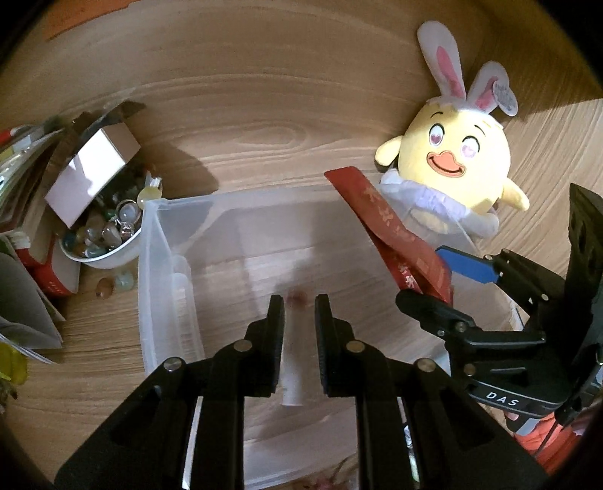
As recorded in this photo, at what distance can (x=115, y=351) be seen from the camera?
0.124 meters

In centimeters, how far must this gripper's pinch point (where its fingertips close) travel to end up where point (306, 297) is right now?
6.5

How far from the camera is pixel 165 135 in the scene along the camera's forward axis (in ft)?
0.567

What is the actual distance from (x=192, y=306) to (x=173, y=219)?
0.071 meters

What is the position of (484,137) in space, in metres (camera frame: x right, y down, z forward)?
(0.205, -0.119, 0.178)

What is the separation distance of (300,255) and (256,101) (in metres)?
0.156

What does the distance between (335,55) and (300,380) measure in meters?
0.293

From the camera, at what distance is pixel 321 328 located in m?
0.089

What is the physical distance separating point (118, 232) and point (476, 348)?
0.233 metres

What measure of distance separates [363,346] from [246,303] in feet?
0.406

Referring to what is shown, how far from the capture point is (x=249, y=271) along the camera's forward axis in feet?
0.646

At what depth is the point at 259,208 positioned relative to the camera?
0.159 metres

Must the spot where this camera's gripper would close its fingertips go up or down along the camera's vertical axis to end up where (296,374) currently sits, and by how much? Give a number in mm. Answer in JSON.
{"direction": "down", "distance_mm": 62}

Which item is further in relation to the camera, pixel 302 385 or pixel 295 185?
pixel 295 185

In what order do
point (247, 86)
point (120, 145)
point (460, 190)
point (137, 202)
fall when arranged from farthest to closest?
point (460, 190) > point (247, 86) > point (137, 202) > point (120, 145)

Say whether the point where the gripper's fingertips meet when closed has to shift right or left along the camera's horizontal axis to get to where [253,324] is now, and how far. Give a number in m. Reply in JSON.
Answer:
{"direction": "left", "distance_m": 0.020}

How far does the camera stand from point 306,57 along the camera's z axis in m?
0.168

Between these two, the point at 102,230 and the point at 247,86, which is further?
the point at 247,86

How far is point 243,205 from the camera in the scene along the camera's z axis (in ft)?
0.493

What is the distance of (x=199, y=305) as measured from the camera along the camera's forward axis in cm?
16.8

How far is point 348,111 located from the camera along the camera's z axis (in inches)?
9.43

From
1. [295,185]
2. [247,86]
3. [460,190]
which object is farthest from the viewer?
[295,185]

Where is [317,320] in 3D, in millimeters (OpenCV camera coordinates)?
(7, 33, 97)

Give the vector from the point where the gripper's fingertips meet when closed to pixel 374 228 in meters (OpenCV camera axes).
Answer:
(0.047, -0.044, 0.011)

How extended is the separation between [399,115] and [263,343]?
1.058 ft

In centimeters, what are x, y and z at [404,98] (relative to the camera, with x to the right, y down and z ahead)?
(13.9, -19.5, 24.5)

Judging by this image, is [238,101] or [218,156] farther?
[218,156]
